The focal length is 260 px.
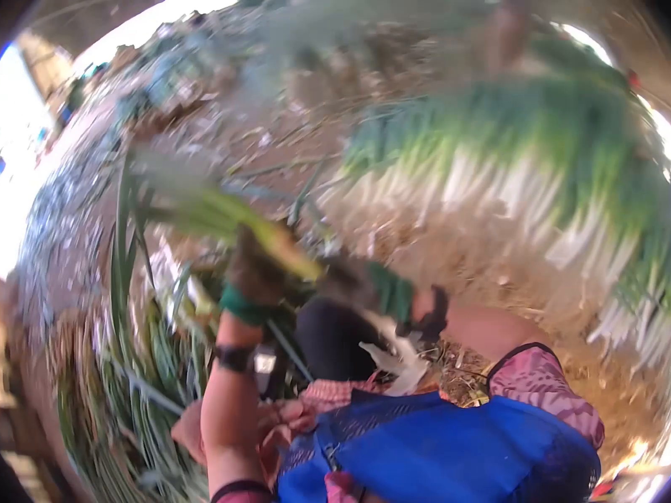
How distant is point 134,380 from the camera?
21.40 inches

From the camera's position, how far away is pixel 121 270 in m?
0.292

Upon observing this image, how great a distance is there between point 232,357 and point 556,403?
36.2cm

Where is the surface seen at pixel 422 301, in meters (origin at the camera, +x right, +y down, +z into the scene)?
(0.120, 0.069, 0.336)

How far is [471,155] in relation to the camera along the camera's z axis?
0.721m

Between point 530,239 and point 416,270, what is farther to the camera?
point 416,270

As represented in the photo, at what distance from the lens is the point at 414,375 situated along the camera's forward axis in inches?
16.36

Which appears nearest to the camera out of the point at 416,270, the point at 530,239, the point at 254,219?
the point at 254,219

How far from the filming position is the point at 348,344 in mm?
475

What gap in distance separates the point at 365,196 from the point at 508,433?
2.926 ft

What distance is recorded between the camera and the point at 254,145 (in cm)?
136.3

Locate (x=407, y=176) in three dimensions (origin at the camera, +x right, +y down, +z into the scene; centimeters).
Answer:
(24.9, -26.3, 85.6)

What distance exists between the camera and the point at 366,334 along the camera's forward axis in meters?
0.482

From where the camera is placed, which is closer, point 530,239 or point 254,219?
point 254,219

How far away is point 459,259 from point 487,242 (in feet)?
0.337

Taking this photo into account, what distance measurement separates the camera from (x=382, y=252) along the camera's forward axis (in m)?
0.879

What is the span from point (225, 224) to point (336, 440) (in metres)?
0.309

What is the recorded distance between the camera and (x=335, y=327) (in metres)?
0.483

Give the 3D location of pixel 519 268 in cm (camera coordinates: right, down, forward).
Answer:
(48.8, 4.3, 55.7)

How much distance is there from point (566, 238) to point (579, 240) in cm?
4.1

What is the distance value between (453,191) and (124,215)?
79.8 cm

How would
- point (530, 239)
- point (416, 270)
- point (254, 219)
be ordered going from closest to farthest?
point (254, 219), point (530, 239), point (416, 270)
